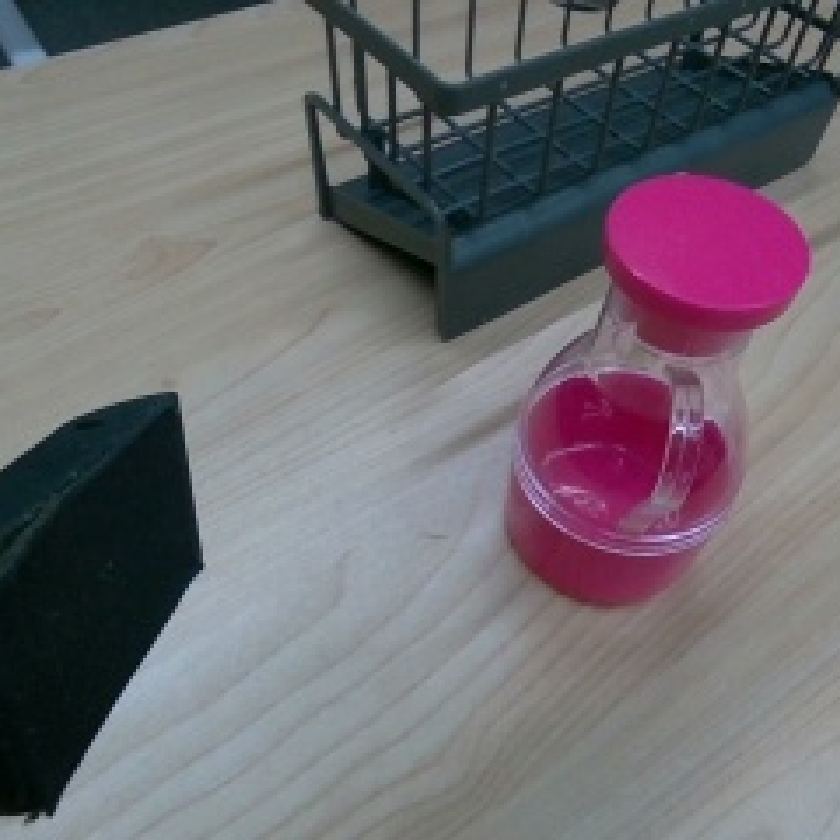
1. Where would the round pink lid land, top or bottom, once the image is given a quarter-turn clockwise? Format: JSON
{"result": "bottom"}
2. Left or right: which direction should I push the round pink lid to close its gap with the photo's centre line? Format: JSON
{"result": "left"}
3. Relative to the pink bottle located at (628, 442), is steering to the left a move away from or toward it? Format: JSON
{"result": "away from"}
